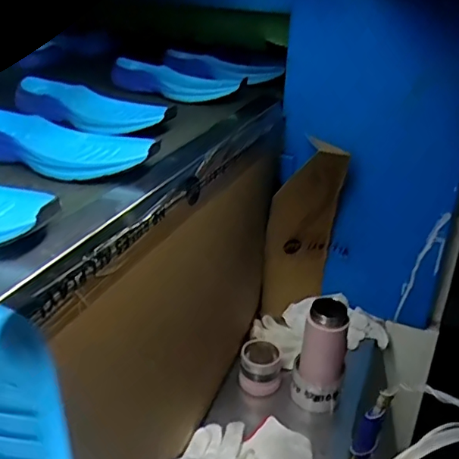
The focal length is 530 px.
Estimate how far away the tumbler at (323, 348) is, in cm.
81.4
